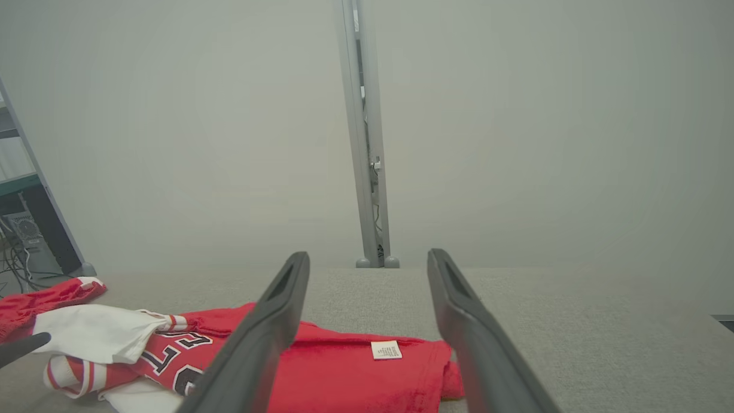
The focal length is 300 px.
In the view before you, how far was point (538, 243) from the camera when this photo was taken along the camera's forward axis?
632 mm

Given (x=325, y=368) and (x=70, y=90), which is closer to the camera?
(x=325, y=368)

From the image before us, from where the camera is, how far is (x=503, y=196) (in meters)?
0.617

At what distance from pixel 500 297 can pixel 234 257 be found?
66.2 centimetres

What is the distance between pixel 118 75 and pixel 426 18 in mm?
658

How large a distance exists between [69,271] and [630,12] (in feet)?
5.836

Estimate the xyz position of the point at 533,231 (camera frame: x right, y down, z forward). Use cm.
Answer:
(35.3, 5.3, 62.5)

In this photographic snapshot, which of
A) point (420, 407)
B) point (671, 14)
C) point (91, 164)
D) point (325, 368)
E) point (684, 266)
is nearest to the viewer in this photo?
point (420, 407)

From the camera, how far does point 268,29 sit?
1.860ft

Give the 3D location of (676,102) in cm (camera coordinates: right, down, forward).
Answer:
(54.8, -18.4, 50.2)

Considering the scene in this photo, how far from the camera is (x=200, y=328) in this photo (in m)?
0.294

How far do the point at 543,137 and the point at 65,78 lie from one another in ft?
3.399

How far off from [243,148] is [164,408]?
52.6 cm

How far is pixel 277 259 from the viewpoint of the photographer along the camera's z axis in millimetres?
764

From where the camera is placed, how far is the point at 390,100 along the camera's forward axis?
603 mm

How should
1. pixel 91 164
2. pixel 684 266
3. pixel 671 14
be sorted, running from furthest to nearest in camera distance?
pixel 91 164 → pixel 684 266 → pixel 671 14

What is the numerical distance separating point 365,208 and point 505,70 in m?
0.393

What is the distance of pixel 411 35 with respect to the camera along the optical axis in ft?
1.823

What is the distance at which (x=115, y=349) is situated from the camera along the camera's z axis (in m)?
0.262

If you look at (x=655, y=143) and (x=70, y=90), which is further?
(x=70, y=90)

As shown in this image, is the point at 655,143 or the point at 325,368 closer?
the point at 325,368

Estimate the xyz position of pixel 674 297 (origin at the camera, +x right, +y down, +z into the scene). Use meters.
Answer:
(0.359, 0.106, 0.331)

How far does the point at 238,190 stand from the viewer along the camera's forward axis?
0.702 metres
